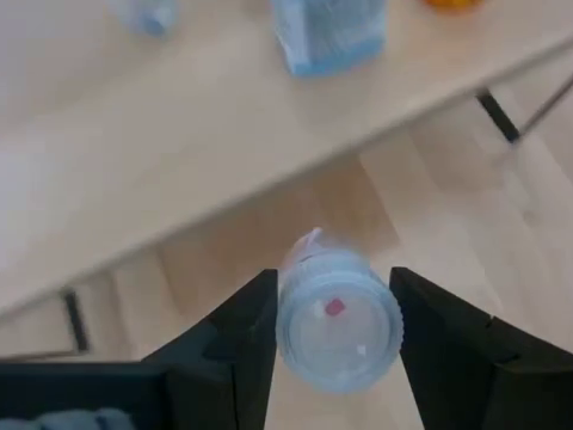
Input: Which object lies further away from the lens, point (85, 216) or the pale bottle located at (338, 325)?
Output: point (85, 216)
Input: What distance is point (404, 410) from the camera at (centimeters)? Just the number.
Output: 26.9
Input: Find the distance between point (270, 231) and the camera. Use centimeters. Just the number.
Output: 32.3
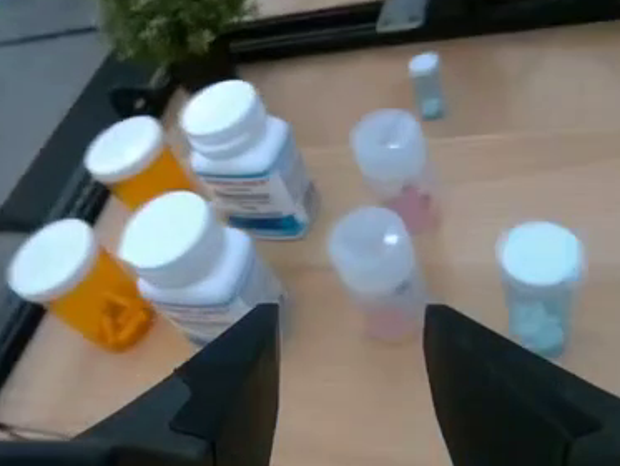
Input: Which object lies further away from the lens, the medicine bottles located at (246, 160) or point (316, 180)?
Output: point (316, 180)
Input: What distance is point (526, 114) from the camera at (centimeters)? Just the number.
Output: 50.4
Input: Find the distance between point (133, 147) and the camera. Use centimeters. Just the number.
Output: 28.8
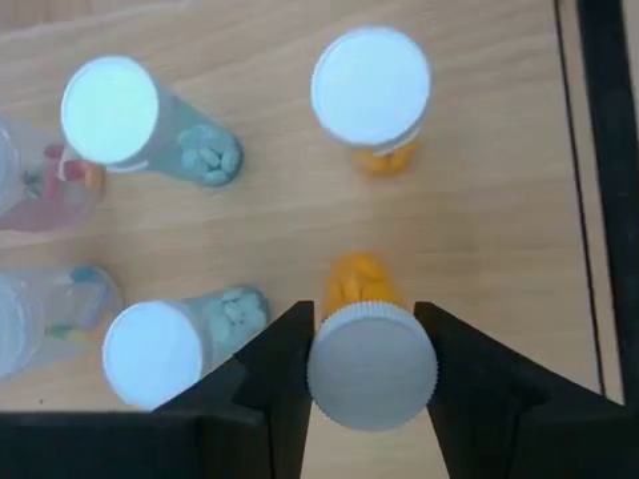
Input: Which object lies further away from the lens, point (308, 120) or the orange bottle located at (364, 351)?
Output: point (308, 120)
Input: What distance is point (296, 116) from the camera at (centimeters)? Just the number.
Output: 15.4
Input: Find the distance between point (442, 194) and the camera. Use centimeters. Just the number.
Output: 14.4
